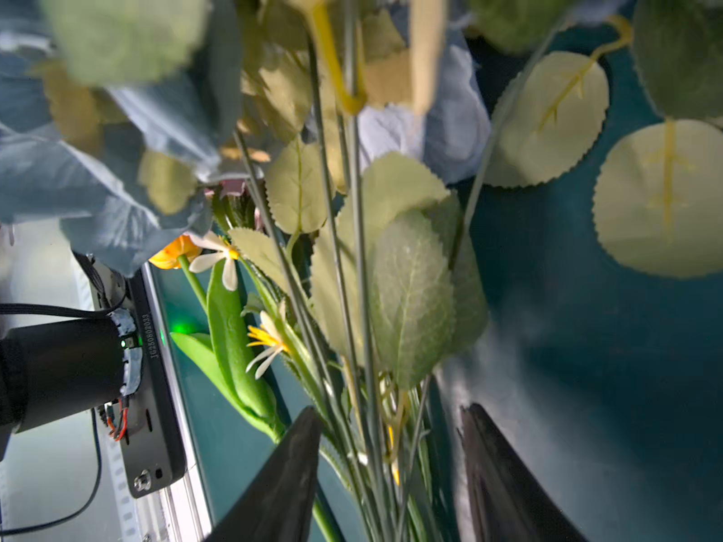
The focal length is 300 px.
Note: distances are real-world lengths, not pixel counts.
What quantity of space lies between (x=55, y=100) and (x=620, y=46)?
167 mm

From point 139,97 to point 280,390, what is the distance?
0.151m

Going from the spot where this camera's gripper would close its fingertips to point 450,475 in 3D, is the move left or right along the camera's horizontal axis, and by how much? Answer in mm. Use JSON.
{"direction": "right", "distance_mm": 28}

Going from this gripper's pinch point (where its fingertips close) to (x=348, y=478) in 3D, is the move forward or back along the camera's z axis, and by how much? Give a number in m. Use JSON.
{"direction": "forward", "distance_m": 0.027}

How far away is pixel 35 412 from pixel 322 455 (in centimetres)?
18.6

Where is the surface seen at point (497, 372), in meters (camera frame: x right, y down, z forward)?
(0.052, 0.035, 0.113)

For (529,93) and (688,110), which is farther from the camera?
(529,93)

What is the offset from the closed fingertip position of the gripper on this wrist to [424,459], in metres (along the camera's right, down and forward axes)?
(0.017, 0.024, 0.026)

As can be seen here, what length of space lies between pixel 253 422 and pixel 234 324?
5.1 centimetres

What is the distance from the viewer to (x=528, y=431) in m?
0.108

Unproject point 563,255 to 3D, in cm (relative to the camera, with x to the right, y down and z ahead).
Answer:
(7.0, -0.5, 9.9)

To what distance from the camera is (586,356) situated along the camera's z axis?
9.7 centimetres

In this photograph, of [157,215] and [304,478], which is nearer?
[304,478]

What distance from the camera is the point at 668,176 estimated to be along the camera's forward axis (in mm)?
82

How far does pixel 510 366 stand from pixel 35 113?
0.162 m

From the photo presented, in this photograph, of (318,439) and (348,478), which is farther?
(348,478)

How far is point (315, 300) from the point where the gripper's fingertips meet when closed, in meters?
0.044

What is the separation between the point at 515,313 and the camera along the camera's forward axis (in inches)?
4.26

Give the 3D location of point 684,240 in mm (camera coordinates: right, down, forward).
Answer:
(96, -8, 82)

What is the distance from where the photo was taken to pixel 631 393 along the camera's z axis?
91 mm

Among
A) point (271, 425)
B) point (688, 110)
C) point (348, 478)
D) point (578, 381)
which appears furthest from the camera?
point (271, 425)

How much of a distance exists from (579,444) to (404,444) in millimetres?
60

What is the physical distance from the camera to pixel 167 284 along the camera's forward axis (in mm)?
241

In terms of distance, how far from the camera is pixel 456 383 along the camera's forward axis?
4.77 inches

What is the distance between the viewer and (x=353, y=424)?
125 millimetres

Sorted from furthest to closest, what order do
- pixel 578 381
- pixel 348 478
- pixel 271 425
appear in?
pixel 271 425 → pixel 348 478 → pixel 578 381

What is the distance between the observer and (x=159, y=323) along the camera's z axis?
24.9cm
